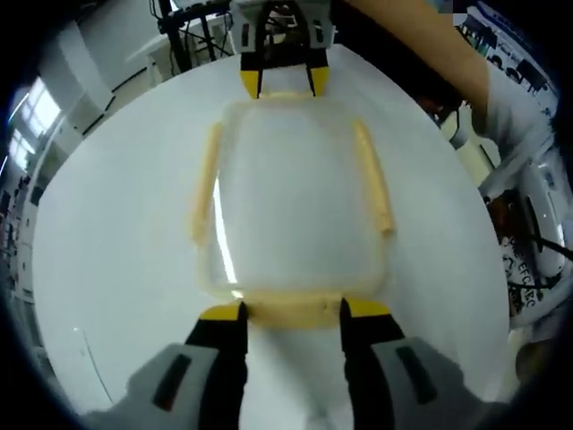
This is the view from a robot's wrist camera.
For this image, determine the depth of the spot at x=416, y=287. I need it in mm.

118 mm, roughly.

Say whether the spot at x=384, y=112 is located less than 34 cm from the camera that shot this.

yes

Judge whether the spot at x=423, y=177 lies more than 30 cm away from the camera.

no

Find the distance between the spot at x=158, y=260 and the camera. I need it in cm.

Maybe 13.2 cm.

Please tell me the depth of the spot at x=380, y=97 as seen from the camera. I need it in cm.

Looks like 20.3 cm.

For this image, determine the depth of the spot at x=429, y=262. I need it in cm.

Depth: 12.5 cm.

